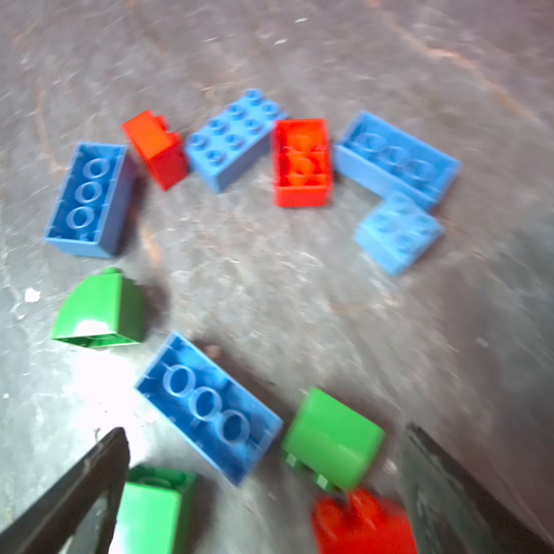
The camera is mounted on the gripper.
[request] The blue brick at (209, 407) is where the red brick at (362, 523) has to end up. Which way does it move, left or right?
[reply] left
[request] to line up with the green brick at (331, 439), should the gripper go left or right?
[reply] right
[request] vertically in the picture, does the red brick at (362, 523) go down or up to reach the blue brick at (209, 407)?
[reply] up
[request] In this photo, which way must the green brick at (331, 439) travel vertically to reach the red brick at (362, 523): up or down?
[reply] down
